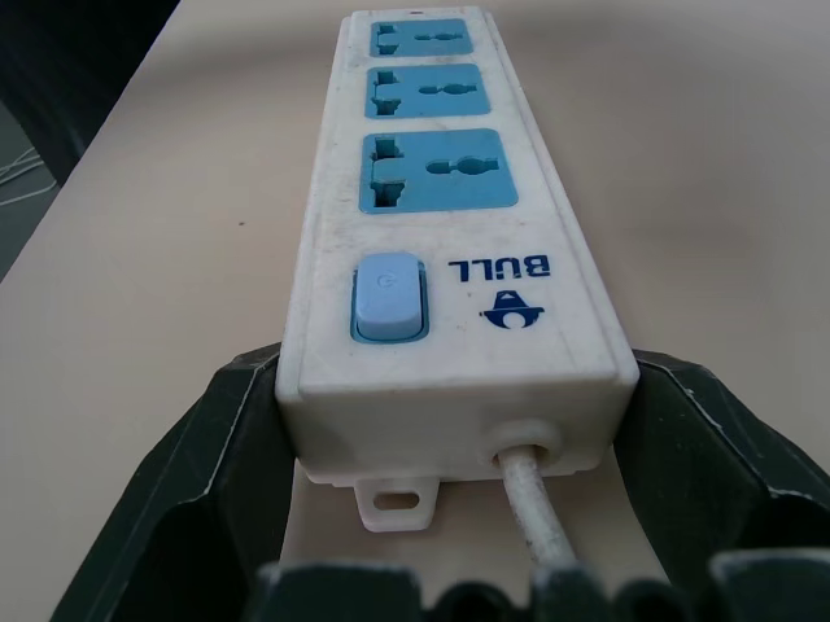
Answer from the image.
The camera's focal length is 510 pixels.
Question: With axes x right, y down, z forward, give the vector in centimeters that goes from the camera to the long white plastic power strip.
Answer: -0.1, 1.4, 7.7

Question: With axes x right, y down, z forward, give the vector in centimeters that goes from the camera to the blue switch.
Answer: -0.3, 0.0, 8.1

